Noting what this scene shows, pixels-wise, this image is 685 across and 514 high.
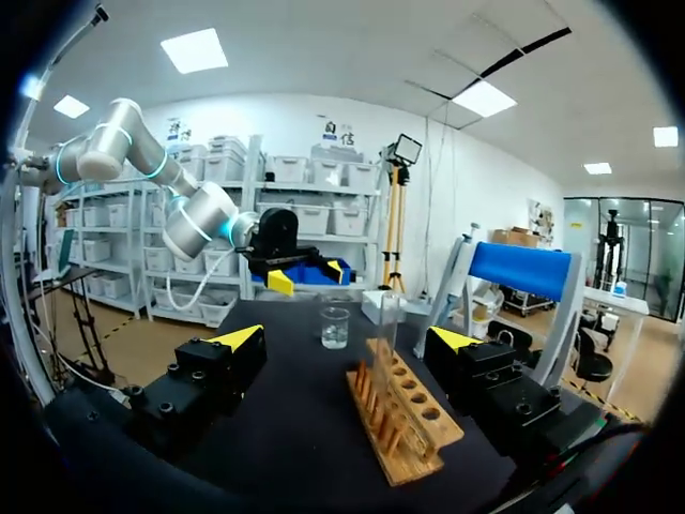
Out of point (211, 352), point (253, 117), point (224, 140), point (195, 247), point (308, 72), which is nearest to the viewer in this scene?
point (211, 352)

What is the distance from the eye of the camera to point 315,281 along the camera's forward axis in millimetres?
1865

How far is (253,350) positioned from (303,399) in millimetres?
300

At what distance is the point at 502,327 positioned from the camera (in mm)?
965

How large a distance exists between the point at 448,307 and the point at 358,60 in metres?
2.240

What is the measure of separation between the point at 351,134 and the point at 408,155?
0.962m

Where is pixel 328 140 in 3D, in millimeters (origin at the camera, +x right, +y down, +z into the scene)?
(-214, -1234, 2343)

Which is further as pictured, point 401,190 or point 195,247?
point 401,190

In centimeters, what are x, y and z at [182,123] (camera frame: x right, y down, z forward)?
(-203.7, -156.3, 190.8)

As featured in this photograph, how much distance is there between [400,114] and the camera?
248.8cm

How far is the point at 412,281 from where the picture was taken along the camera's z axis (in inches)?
107.55

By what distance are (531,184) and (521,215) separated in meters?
0.793

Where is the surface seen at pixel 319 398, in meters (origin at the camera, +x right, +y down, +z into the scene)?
(-0.045, 0.245, 0.312)

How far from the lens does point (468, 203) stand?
2.842m

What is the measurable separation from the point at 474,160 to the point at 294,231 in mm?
3409

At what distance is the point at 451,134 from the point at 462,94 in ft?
2.974

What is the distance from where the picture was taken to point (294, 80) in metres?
1.925

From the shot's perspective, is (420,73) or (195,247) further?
(420,73)

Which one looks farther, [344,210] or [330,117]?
[330,117]

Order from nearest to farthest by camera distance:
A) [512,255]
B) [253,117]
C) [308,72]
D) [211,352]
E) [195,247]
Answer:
1. [211,352]
2. [512,255]
3. [195,247]
4. [308,72]
5. [253,117]

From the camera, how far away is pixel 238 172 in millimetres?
1908

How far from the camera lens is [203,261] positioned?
182.4cm

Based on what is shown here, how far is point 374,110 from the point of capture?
2412 millimetres
